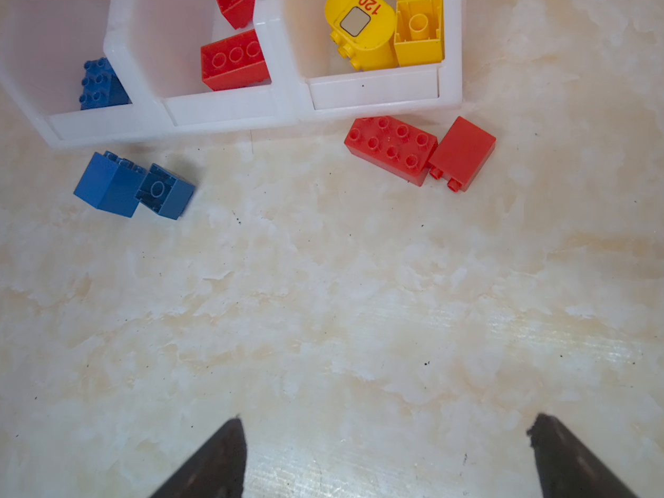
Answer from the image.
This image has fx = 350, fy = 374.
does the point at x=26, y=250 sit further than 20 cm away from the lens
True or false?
true
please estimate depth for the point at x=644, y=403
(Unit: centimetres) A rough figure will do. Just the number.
19
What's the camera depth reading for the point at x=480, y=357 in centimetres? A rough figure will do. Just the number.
23
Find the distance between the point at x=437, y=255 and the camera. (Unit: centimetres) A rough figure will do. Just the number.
25
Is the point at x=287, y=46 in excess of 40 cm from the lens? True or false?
false
